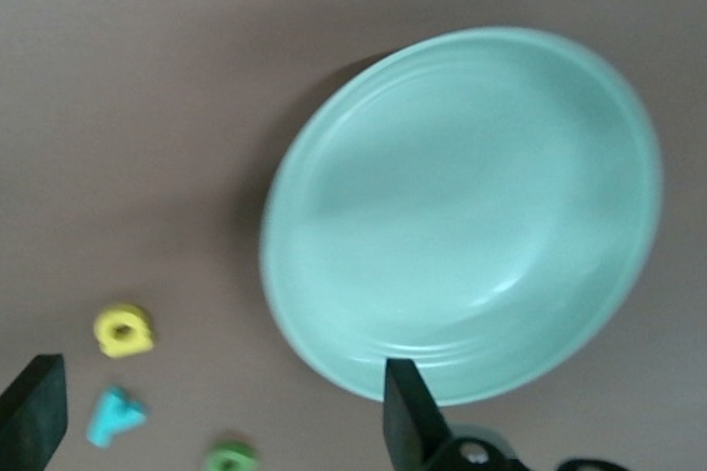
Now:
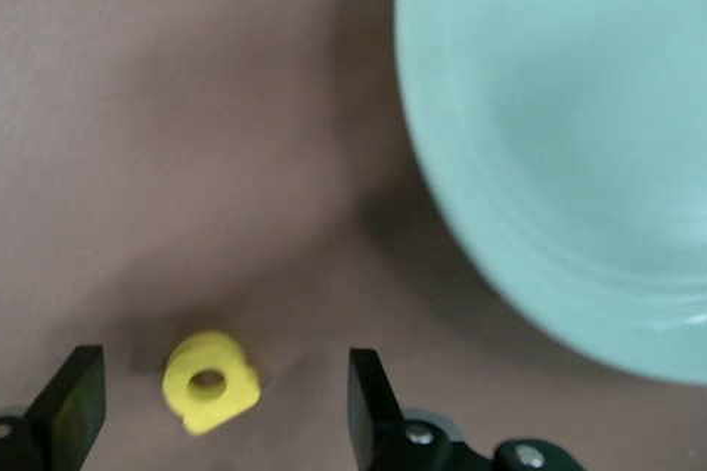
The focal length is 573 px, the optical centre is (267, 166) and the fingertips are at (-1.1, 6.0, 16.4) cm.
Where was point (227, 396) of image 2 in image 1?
[134, 342]
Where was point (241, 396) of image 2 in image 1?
[142, 344]
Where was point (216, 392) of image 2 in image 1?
[127, 337]
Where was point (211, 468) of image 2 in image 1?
[110, 376]
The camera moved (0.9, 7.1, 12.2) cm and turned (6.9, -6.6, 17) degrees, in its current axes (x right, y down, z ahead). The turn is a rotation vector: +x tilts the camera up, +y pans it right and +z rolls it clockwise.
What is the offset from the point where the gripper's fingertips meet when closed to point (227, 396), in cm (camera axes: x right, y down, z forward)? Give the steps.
Match in image 1: (134, 342)
Lens distortion: small
With the camera's turn undone = (134, 342) rotated by (-6.9, 6.6, -17) degrees = (266, 440)
Disparity in y = 440 − 396 = 44 px
Pixels from centre = 440 − 166 = 274 px
Depth = (focal length × move down − pixels from centre × move ahead) / disparity = (573 × 7.1 − 274 × 12.2) / 44 = (4068.3 − 3342.8) / 44 = 725.5 / 44 = 16.5 cm
Right of the camera = (x − centre x) × depth / focal length = (227 − 267) × 16.5 / 573 = -1.2 cm
Down from the camera = (y − centre y) × depth / focal length = (396 − 166) × 16.5 / 573 = 6.6 cm
From the fingertips = (right, down, depth) − fingertips = (-1.2, 6.6, 16.5) − (-1.1, 6.0, 16.4) = (-0.1, 0.6, 0.1) cm
Would closing now pinch that exact spot? yes
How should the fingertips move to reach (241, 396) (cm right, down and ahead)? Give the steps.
Match in image 1: (142, 344)
Lens distortion: small
With the camera's turn undone = (142, 344) rotated by (-6.9, 6.6, -17) degrees = (274, 440)
Disparity in y = 440 − 396 = 44 px
Pixels from centre = 440 − 166 = 274 px
Depth = (focal length × move down − pixels from centre × move ahead) / disparity = (573 × 7.1 − 274 × 12.2) / 44 = (4068.3 − 3342.8) / 44 = 725.5 / 44 = 16.5 cm
Right of the camera = (x − centre x) × depth / focal length = (241 − 267) × 16.5 / 573 = -0.7 cm
Down from the camera = (y − centre y) × depth / focal length = (396 − 166) × 16.5 / 573 = 6.6 cm
From the fingertips = (right, down, depth) − fingertips = (-0.7, 6.6, 16.5) − (-1.1, 6.0, 16.4) = (0.4, 0.6, 0.1) cm
Would closing now pinch that exact spot? yes
